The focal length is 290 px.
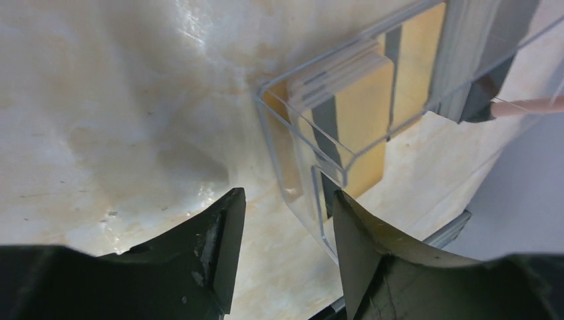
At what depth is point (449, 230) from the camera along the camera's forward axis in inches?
22.99

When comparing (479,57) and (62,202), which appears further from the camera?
(479,57)

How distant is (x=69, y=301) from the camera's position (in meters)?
0.035

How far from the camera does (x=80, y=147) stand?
103mm

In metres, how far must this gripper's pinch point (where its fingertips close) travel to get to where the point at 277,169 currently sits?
0.026

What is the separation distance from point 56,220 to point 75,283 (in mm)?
100

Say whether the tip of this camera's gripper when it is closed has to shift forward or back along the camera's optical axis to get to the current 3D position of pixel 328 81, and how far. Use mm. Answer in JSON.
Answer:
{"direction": "back", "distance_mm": 21}

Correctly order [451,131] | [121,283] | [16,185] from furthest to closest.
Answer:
[451,131] > [16,185] > [121,283]

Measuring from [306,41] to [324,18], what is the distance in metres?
0.014

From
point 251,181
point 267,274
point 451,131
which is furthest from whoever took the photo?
point 451,131

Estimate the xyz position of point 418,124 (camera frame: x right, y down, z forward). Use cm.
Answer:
(11.3, -3.0, 24.5)

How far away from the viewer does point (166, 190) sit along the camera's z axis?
135 millimetres

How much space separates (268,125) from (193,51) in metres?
0.052

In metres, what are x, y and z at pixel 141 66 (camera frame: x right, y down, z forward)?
(-0.051, -0.033, 0.100)

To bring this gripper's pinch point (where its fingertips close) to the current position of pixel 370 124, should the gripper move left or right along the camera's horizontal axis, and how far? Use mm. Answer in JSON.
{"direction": "right", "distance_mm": 43}

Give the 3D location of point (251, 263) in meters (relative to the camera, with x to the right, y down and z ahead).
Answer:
(-0.026, 0.077, 0.215)

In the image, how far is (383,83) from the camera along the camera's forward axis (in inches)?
5.36

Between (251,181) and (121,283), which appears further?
(251,181)

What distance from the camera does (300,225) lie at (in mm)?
224

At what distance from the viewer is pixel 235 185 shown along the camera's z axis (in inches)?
6.25

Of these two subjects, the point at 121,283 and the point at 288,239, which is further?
the point at 288,239

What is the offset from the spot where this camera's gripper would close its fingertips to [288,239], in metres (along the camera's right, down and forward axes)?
(0.002, 0.043, 0.077)

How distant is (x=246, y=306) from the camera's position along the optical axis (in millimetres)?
248

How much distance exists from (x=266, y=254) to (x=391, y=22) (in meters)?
0.176

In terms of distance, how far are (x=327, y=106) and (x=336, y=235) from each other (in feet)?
0.187

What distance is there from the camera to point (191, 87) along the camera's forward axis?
0.114m

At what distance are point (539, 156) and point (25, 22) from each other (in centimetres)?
64.0
